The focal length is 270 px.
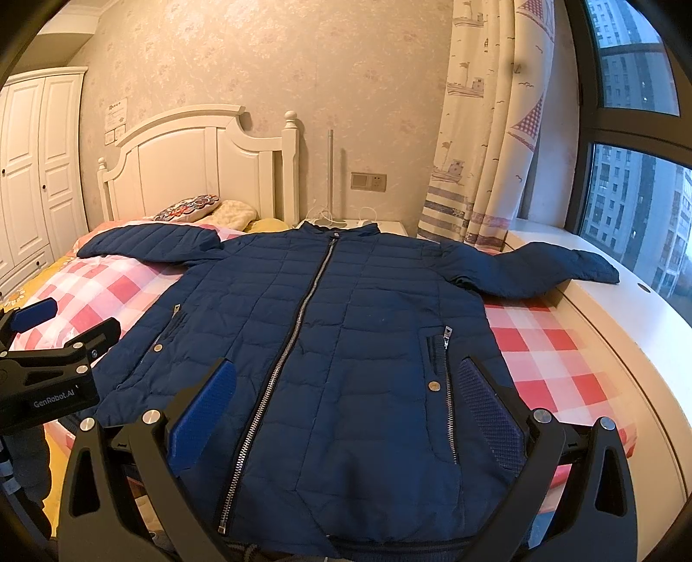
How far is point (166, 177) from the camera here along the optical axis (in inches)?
47.68

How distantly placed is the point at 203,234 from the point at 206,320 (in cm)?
28.3

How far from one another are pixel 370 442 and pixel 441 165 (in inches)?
39.75

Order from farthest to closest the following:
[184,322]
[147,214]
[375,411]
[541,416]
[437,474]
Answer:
1. [147,214]
2. [184,322]
3. [375,411]
4. [437,474]
5. [541,416]

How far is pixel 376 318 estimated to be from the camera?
34.9cm

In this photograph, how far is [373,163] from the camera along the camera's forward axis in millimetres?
1203

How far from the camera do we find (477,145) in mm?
748

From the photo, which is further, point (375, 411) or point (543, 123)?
point (543, 123)

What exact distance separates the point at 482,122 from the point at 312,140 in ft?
2.618

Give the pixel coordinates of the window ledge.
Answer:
[605, 346]

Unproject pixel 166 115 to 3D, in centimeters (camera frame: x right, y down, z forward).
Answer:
(-102.5, -96.4, 101.2)

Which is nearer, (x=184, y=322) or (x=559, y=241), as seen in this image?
(x=184, y=322)

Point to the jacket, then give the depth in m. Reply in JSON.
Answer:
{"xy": [346, 324], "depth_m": 0.337}

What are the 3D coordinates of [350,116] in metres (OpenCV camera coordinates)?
(0.012, -0.810, 1.093)

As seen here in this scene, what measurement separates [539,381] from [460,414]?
0.154 m

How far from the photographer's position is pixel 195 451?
0.068 meters

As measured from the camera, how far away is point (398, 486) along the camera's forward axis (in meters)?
0.159

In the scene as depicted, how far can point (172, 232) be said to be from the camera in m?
0.510

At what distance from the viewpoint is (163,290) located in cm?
42.5
